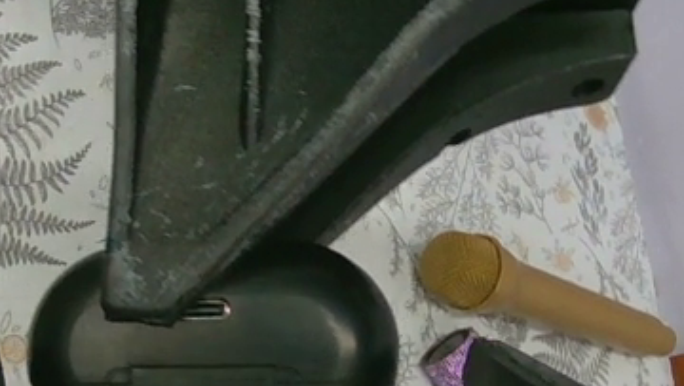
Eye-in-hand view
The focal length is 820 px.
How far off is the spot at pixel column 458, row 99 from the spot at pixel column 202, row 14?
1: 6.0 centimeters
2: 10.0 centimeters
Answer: 1
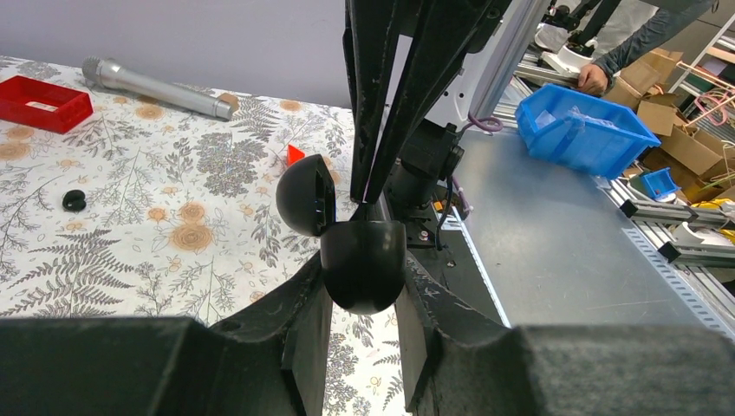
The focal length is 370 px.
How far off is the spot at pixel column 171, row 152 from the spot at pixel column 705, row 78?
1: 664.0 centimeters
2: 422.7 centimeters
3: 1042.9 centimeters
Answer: 2
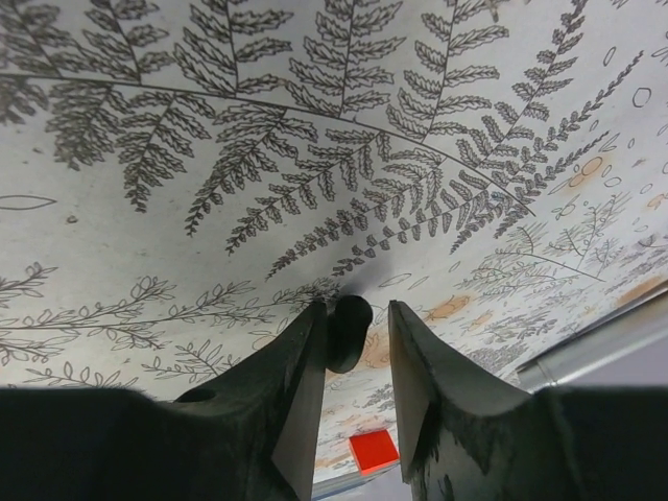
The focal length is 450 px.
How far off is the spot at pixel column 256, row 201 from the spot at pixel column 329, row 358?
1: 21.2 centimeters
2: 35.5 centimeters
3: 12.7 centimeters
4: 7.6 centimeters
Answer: 4
